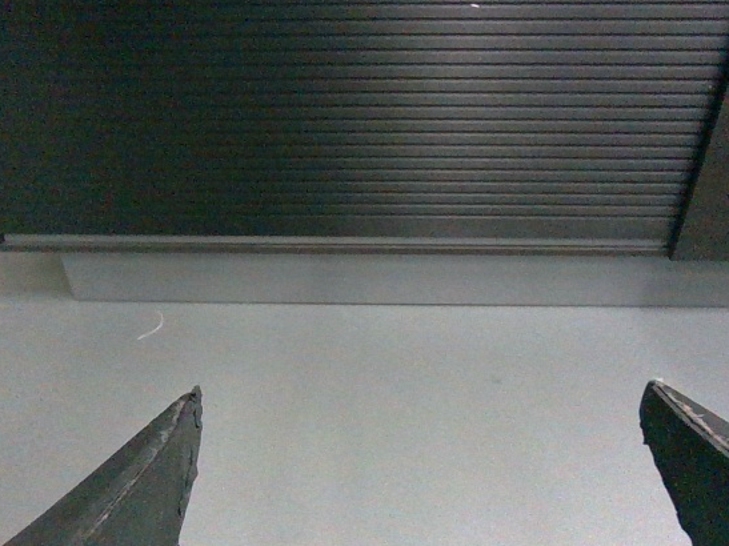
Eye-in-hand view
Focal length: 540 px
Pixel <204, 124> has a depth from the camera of 0.939 meters.
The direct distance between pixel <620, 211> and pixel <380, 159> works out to 0.465 meters.
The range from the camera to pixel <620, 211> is 1.012 meters.
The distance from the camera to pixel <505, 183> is 0.985 meters.
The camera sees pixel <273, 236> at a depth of 1.039 meters.
